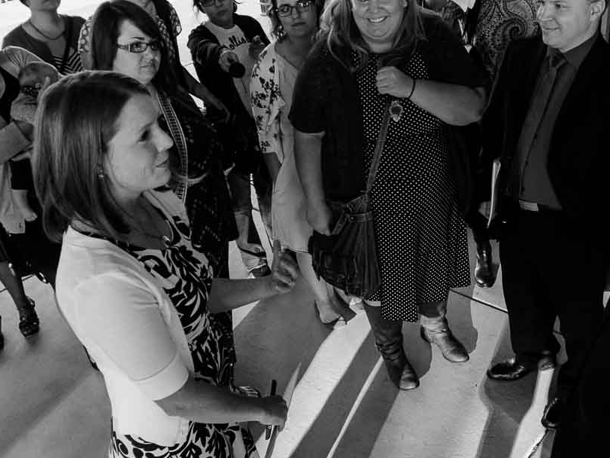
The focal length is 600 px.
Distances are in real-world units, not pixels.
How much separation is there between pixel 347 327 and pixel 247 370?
23.0 inches

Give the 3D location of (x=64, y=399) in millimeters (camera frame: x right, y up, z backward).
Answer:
(-1152, -848, -3213)

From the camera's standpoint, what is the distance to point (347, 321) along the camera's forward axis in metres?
3.14

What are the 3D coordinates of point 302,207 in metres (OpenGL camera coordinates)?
(0.01, 0.09, -2.70)

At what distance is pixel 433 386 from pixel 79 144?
198 centimetres

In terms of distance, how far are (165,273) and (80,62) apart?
6.47 feet

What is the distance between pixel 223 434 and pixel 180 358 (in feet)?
1.27

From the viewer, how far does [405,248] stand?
248 centimetres

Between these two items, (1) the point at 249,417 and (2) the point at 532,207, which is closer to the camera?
(1) the point at 249,417

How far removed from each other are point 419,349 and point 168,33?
6.96 ft

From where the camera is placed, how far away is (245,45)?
3506 millimetres

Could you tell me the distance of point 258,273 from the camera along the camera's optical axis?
3848 mm

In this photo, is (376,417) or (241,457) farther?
(376,417)

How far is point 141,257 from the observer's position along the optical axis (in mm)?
1529

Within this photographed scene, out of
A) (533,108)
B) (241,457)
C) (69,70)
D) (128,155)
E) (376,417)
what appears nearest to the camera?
(128,155)

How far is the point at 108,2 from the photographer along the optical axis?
2.59m

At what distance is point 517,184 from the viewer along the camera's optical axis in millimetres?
2259

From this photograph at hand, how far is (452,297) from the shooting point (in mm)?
3378

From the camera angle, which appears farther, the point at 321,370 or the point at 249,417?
the point at 321,370

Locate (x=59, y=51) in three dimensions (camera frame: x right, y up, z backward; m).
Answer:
(-1.23, 0.92, -3.38)

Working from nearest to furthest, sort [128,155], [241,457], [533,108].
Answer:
1. [128,155]
2. [241,457]
3. [533,108]

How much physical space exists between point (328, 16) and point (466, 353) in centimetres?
170

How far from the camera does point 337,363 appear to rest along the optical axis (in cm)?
309
